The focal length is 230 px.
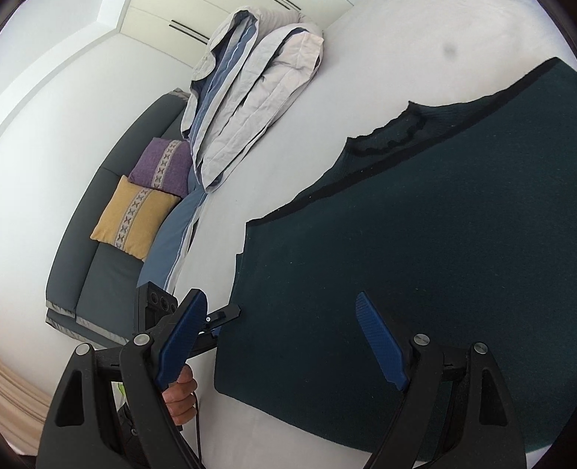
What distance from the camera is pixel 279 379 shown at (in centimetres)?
19.1

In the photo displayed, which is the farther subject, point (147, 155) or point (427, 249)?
point (147, 155)

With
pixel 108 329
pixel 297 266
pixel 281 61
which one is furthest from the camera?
pixel 108 329

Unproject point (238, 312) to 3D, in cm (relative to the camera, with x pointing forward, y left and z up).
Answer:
(27.1, 6.1, -9.7)

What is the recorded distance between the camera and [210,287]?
464mm

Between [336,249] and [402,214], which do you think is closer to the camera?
[402,214]

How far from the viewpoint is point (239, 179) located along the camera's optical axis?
2.085ft

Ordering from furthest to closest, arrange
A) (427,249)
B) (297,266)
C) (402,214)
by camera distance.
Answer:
1. (297,266)
2. (402,214)
3. (427,249)

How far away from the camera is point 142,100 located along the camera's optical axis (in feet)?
4.810

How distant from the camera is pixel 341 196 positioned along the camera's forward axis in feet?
0.800

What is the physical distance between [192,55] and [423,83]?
2528mm

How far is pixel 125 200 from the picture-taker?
3.315ft

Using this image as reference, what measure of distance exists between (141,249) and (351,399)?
1.143 m

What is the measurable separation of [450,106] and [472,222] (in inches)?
5.11

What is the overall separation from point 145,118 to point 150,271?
1.208 metres

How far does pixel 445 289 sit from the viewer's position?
119 millimetres

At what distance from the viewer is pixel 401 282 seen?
147 millimetres

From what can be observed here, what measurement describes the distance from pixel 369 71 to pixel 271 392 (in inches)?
19.58

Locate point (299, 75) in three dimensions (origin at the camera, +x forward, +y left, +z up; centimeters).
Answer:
(50.2, -3.1, 41.6)

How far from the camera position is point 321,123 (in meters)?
0.378

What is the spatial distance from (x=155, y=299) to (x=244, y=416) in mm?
199

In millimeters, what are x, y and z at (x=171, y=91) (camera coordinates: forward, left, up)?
(1665, 1101, 1355)

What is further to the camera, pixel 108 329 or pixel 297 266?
pixel 108 329
